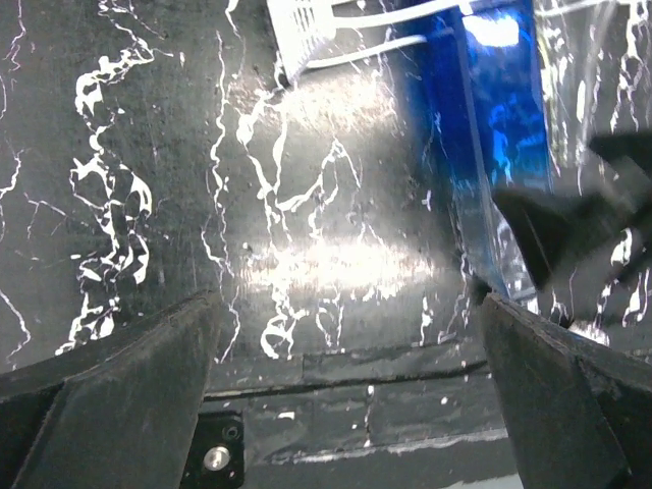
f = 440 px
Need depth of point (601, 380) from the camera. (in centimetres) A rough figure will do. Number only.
7
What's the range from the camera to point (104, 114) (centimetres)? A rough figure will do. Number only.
31
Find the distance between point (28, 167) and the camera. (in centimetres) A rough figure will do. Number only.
31
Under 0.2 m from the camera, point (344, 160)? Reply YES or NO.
NO
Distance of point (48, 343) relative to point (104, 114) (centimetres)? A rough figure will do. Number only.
17
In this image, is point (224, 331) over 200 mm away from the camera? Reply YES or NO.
YES
